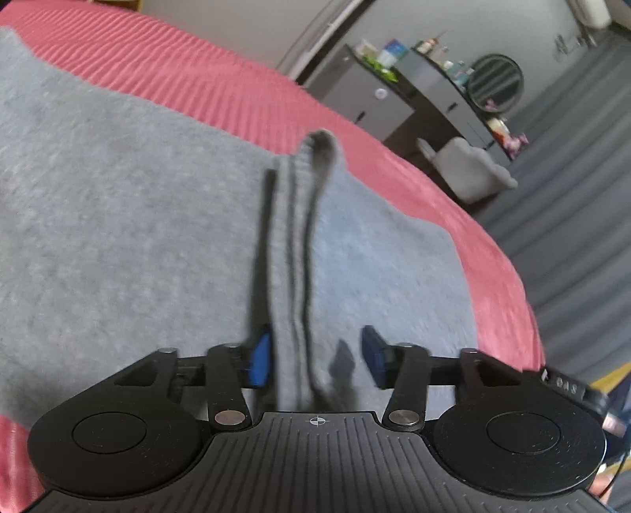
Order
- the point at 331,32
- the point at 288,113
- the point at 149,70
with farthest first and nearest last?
the point at 331,32
the point at 288,113
the point at 149,70

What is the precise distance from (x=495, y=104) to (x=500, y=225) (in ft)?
2.653

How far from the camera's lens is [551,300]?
107.2cm

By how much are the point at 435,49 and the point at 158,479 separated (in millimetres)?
1808

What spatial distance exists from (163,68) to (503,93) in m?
1.950

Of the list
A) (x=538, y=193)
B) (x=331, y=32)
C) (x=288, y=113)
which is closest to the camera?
(x=288, y=113)

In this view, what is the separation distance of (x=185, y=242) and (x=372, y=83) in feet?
4.316

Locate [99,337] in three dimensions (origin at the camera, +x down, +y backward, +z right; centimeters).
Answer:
(3.2, -9.9, -9.6)

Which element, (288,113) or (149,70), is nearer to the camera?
(149,70)

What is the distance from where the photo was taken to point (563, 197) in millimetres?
1117

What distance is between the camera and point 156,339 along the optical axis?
11.6 centimetres

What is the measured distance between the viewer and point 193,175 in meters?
0.169

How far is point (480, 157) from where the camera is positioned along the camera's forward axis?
118.4 cm

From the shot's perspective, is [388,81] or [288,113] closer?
[288,113]

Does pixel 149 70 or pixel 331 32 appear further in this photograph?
pixel 331 32

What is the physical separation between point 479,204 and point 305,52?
1.301 m

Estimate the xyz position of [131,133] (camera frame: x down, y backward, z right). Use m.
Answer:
(-0.087, -0.155, -0.125)

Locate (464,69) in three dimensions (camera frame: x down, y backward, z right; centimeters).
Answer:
(-111.1, -125.7, 84.1)

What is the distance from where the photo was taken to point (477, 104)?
1437mm

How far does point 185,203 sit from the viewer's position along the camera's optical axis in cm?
15.8

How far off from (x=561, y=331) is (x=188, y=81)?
1.548 m

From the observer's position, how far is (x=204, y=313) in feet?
0.447

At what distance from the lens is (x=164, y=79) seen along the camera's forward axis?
24.2 centimetres
